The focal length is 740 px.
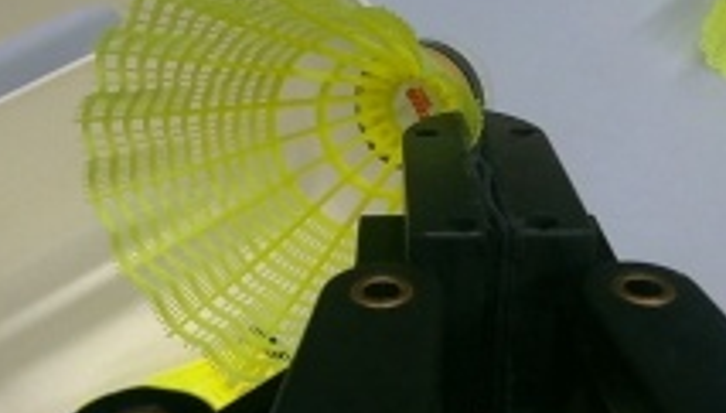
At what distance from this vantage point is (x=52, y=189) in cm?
28.3

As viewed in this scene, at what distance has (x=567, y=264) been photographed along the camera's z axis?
8.6 cm

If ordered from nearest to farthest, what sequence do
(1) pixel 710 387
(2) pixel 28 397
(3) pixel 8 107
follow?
(1) pixel 710 387, (3) pixel 8 107, (2) pixel 28 397

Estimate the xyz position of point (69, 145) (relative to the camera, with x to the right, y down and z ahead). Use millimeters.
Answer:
(-103, -22, 270)

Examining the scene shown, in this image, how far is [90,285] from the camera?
0.30m

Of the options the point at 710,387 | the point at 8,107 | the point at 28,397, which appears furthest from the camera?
the point at 28,397

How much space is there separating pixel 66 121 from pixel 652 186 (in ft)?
0.80

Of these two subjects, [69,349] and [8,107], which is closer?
[8,107]

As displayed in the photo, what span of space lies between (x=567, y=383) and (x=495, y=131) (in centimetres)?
5.0

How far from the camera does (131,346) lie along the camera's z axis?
0.29m

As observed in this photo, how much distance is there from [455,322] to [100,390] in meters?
0.24

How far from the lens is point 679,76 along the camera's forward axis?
0.35m

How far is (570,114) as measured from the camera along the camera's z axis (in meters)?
0.34

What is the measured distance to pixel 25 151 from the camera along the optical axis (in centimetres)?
25.9

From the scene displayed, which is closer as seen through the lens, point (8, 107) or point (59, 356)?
point (8, 107)

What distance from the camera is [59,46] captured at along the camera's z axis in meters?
0.34

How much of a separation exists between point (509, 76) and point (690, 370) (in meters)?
0.29

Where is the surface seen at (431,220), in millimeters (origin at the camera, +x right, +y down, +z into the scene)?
(8, 2, 89)

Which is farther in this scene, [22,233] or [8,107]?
[22,233]

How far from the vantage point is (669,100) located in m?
0.35

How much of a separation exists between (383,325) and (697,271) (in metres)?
0.29

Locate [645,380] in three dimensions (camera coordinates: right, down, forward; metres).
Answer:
(0.025, 0.015, 0.063)
